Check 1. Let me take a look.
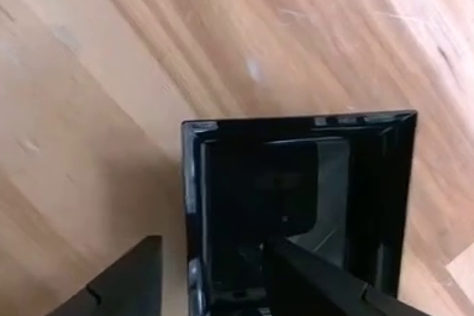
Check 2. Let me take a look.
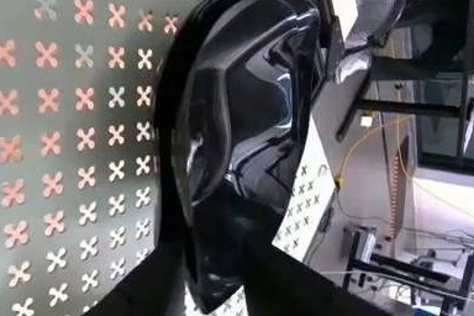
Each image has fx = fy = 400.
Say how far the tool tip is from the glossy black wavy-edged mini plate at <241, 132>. Distance is 0.035 m.
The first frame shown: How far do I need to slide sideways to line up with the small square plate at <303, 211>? 0.025 m to the right to line up with the small square plate at <303, 211>.
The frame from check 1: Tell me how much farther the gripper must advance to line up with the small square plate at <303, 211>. About 0.009 m along the axis.
